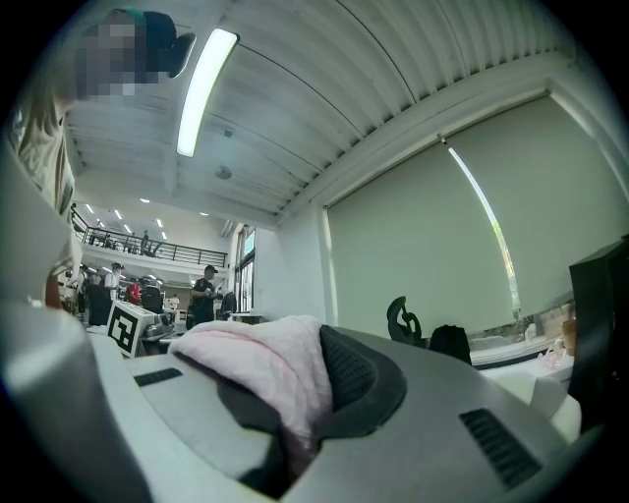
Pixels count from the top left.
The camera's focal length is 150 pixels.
1. Find the distance between the surface at (454, 235) and the camera. Answer in feet.
About 3.3 ft.
2. Quick one: depth of the surface at (291, 270) in feet?
About 7.8 ft.
3. I'd like the distance from the camera to the surface at (443, 283). Answer in feet.
About 3.4 ft.
